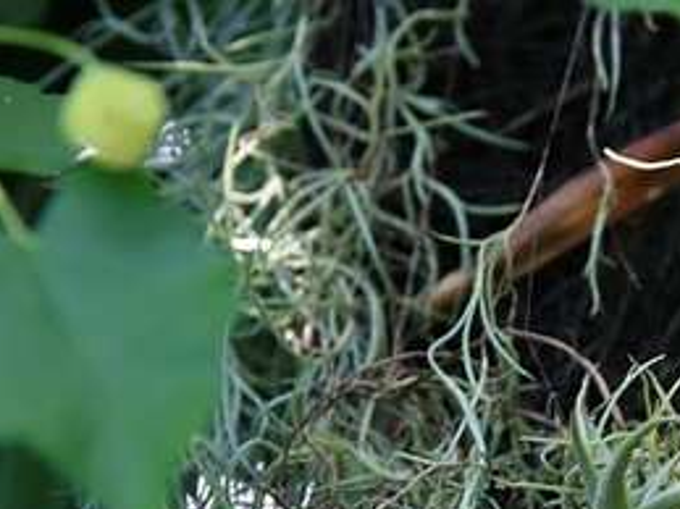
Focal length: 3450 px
Q: Can I get the width of the yellow bud seen at (114, 114)?
A: 4.6 centimeters
B: 2.7 centimeters
A: B
Q: Find the distance between the yellow bud seen at (114, 114) and the camera.
A: 17.4 centimeters
B: 103.3 centimeters
C: 31.5 centimeters
D: 57.0 centimeters
A: B
